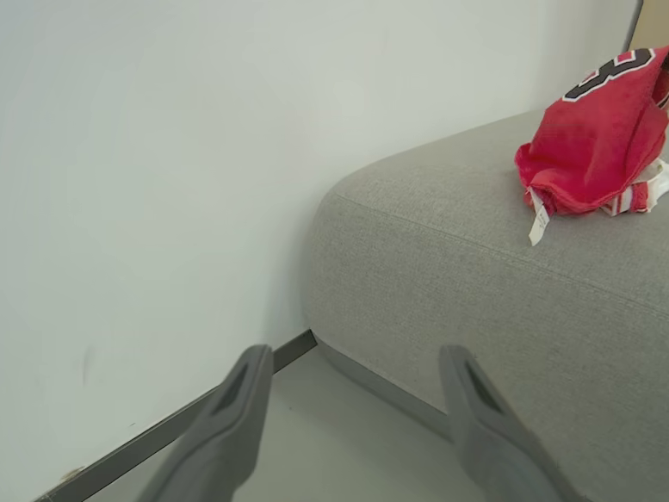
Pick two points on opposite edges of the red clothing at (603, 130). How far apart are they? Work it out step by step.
Real span ≈ 10.4 cm
Edges: (571, 89), (638, 174)
Span in pixels = √((638 - 571)² + (174 - 89)²) = 108 px
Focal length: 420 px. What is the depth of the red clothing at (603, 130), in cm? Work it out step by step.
Depth = focal length × real span / span in pixels = 420 × 10.4 / 108 = 40.4 cm
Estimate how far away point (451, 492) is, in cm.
56.3
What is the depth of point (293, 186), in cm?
59.0
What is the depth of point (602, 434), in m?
0.406
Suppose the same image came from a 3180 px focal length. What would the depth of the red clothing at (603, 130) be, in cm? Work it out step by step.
Depth = focal length × real span / span in pixels = 3180 × 10.4 / 108 = 306.2 cm
